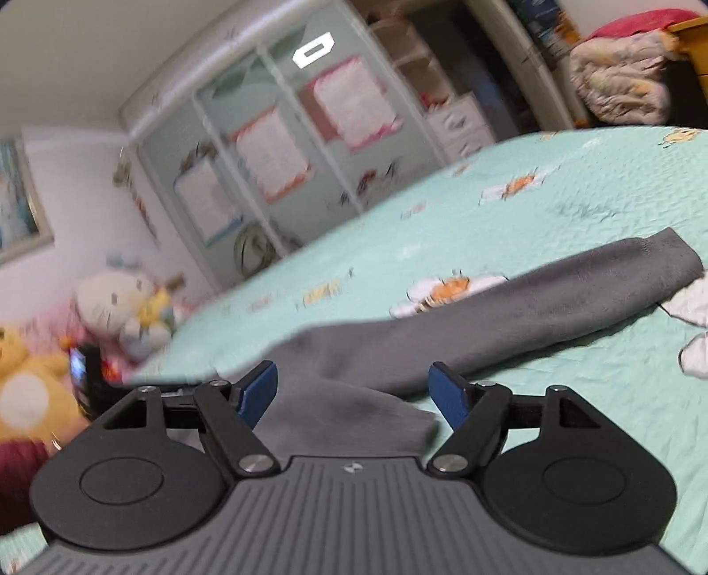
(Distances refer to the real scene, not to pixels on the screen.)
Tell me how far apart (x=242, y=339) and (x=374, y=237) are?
413 millimetres

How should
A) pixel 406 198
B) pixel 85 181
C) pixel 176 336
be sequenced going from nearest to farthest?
pixel 406 198 < pixel 176 336 < pixel 85 181

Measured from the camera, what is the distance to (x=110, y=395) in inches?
12.71

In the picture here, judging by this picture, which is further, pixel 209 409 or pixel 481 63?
pixel 481 63

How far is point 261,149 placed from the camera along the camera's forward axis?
227.2 centimetres

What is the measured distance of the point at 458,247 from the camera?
1.520ft

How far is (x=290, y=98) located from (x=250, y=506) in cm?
254.5

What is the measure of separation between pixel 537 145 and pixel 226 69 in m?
2.388

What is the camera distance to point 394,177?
2.242m

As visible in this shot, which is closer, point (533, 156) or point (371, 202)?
point (533, 156)

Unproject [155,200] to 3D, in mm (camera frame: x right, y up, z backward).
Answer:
(-1696, 757, -2347)

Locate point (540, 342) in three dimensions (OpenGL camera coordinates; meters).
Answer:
(0.120, -0.034, -0.192)

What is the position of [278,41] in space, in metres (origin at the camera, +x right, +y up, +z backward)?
(-0.590, 1.865, -1.924)

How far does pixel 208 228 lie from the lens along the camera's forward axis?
2522 mm

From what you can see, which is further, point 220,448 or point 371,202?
point 371,202

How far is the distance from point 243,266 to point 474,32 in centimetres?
414.3

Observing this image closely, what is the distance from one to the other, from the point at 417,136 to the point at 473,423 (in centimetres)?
235.1

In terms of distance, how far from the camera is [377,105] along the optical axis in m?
2.057

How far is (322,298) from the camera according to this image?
0.625 meters

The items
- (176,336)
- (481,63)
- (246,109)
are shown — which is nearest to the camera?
(176,336)

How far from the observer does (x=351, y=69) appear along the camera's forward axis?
77.62 inches

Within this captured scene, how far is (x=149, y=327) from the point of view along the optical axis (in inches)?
54.18

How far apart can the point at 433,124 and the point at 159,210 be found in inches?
88.64
